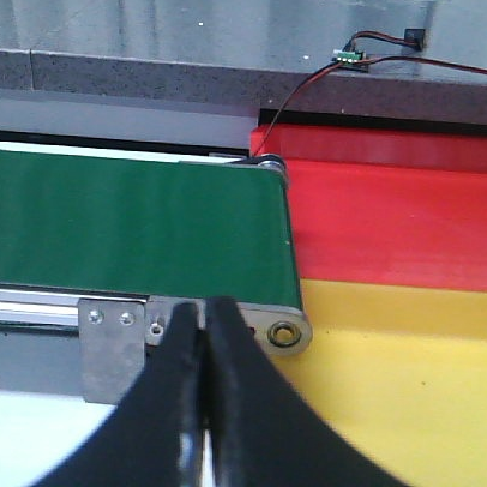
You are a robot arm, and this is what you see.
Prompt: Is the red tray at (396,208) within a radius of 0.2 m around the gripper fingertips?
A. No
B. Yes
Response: A.

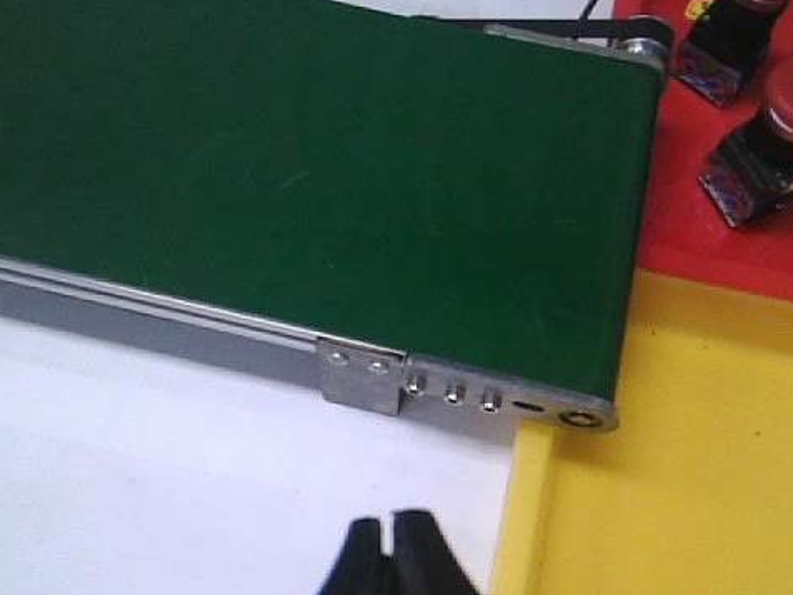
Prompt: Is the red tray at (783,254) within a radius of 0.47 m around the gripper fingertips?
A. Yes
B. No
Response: A.

